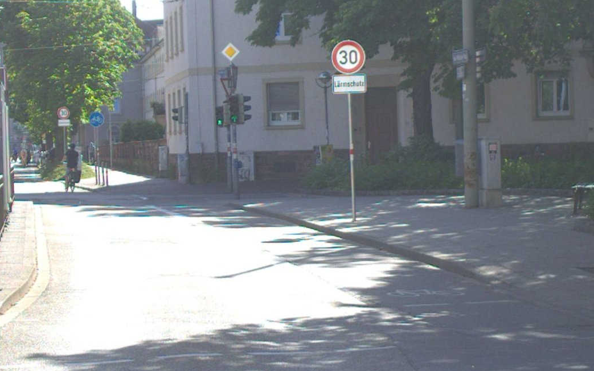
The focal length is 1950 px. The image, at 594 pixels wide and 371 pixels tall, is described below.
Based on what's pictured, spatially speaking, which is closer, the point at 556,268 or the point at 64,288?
the point at 64,288

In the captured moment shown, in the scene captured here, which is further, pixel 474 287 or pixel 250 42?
pixel 250 42

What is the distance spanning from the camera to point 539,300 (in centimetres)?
1932

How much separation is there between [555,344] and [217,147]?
5550cm

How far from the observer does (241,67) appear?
65.6 meters

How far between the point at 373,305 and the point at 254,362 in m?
5.19

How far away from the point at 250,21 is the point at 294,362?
56574mm

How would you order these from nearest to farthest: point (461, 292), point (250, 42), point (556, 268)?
point (461, 292) → point (556, 268) → point (250, 42)

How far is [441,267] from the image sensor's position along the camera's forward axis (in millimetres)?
23773

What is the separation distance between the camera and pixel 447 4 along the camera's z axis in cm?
4941

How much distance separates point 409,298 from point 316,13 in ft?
147

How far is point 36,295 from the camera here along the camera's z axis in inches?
777

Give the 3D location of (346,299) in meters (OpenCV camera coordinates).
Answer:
(0.49, 1.12, 19.39)

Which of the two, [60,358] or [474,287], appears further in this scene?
[474,287]

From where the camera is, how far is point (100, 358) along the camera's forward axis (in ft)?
45.5

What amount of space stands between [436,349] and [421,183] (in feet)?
103

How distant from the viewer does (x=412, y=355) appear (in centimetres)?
1396

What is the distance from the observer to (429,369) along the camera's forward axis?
13154 millimetres

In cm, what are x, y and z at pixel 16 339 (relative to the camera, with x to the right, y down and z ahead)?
(-220, 120, 1526)

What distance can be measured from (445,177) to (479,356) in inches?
1237

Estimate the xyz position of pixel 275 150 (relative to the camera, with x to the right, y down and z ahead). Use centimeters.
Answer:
(-75, -125, 6954)

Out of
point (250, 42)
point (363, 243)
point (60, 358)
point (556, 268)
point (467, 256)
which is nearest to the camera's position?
point (60, 358)

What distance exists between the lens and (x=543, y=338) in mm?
15579
